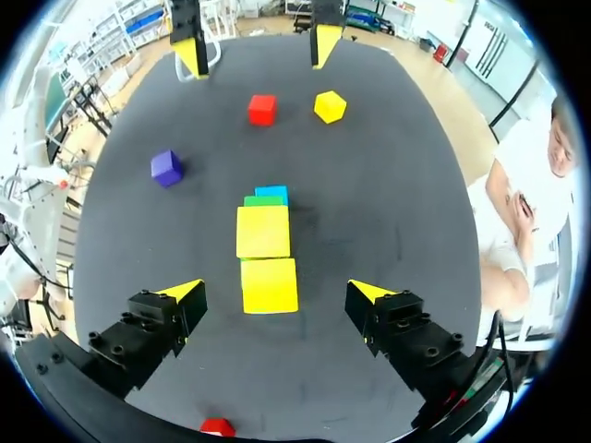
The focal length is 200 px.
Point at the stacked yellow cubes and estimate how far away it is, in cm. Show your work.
Pixel: (263, 230)
Edges: (241, 261), (289, 256)
Size in pixels = sqrt((289 - 241)**2 + (261 - 256)**2) = 48 px
Real size ~ 2.8 cm
Depth = focal length * real size / size in pixels = 200 * 2.8 / 48 = 11.7 cm
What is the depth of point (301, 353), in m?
0.161
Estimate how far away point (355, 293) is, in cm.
9.1
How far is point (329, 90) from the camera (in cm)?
27.1
